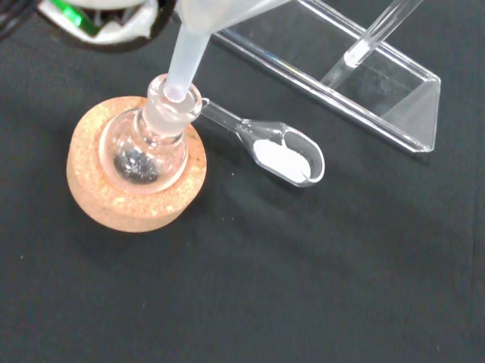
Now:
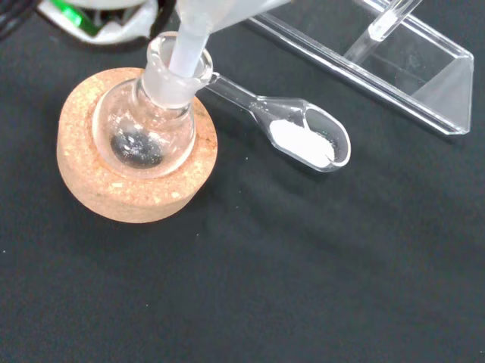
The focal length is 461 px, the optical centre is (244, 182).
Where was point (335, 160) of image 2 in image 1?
[310, 177]
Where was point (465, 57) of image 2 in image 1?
[433, 81]
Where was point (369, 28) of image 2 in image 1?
[345, 55]
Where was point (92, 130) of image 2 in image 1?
[99, 152]
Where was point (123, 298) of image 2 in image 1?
[122, 297]
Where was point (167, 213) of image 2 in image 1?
[162, 224]
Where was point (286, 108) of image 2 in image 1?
[268, 130]
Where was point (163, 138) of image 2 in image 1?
[159, 158]
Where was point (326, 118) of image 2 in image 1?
[303, 139]
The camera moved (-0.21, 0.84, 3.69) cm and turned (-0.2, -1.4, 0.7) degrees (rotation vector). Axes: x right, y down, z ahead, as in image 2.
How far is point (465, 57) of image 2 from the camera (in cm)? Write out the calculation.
In image 1: (433, 81)
Lens distortion: small
With the camera's turn undone = (433, 81) rotated by (0.2, 1.4, -0.7) degrees = (445, 76)
Parallax in x = 445 - 465 = -20 px
Pixels from centre = 445 - 244 = 201 px
Depth = (focal length × move right - pixels from centre × move ahead) / parallax = (461 × (-0.21) - 201 × 3.69) / (-20) = (-96.81 - 741.69) / (-20) = -838.5 / (-20) = 41.9 cm
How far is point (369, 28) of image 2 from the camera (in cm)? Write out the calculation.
In image 1: (345, 55)
Lens distortion: small
With the camera's turn undone = (345, 55) rotated by (0.2, 1.4, -0.7) degrees = (355, 51)
Parallax in y = 51 - 28 = 23 px
Pixels from centre = 51 - 182 = -131 px
Depth = (focal length × move down - pixels from centre × move ahead) / parallax = (461 × 0.84 - (-131) × 3.69) / 23 = (387.24 - (-483.39)) / 23 = 870.63 / 23 = 37.9 cm
